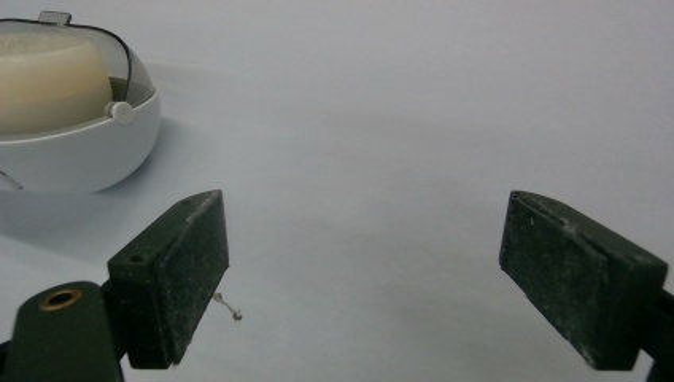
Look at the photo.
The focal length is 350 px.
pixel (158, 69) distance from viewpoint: 24 centimetres
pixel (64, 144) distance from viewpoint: 14 centimetres
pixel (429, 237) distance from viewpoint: 15 centimetres
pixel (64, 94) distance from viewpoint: 15 centimetres
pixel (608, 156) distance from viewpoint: 16 centimetres
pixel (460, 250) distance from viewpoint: 15 centimetres
